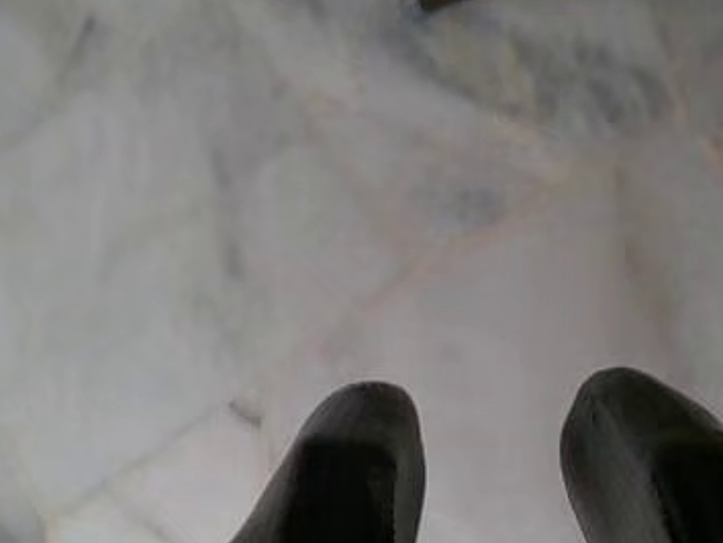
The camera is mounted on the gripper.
1. Say whether the pale floor at (x=387, y=168) is located less than 15 inches from the camera that shot this. Reply YES or NO.
NO
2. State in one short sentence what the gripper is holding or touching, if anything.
The gripper isn't visibly holding anything, as there's only empty space between its two fingers.
3. between the spot at pixel (x=689, y=413) and the spot at pixel (x=50, y=329) which is further from camera
spot at pixel (x=50, y=329)
4. In the actual world, the spot at pixel (x=513, y=199) is how far from the spot at pixel (x=689, y=413)? Measure in inches.
24.6
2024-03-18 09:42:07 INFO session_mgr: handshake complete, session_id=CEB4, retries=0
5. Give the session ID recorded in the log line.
CEB4
6. What's the distance between the spot at pixel (x=456, y=80) and the pale floor at (x=387, y=168)? Measure in inches.
3.8
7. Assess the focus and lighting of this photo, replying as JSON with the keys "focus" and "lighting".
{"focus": "soft and blurry", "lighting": "dim and fairly even"}
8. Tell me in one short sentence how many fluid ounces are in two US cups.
Two US cups hold 16 US fluid ounces.
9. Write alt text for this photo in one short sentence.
Two dark gripper fingers reach over a pale, marble-like surface with grey and pinkish veins.
